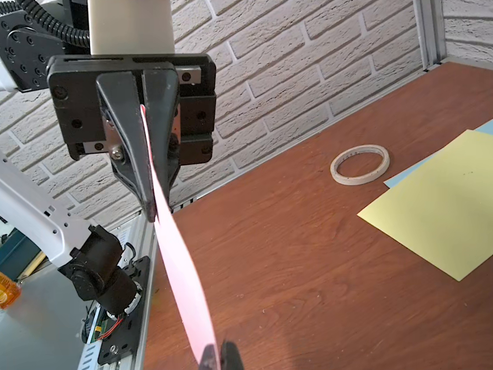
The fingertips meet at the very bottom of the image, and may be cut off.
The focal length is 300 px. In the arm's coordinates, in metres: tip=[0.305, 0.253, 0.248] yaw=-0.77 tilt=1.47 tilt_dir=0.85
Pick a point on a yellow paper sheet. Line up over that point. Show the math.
Yellow paper sheet: at (490, 182)
Going straight down, the gripper lands at: (224, 361)
Error right in the picture ≈ 0.248 m
Error up in the picture ≈ 0.261 m
Picture right, in the arm's axes = (cos(yaw), sin(yaw)) = (cos(-0.77), sin(-0.77)) = (0.718, -0.696)
Picture up, in the arm's axes = (-sin(yaw), cos(yaw)) = (0.696, 0.718)
Move = error right · picture right + error up · picture up = 0.248 · (0.718, -0.696) + 0.261 · (0.696, 0.718) = (0.360, 0.015) m
Goal = tip + move = (0.305, 0.253) + (0.360, 0.015) = (0.665, 0.268) m
Length of the move = √(0.360² + 0.015²) = 0.360 m
Lined up to begin with (within 0.02 m)? 0.360 ≥ 0.02, so no
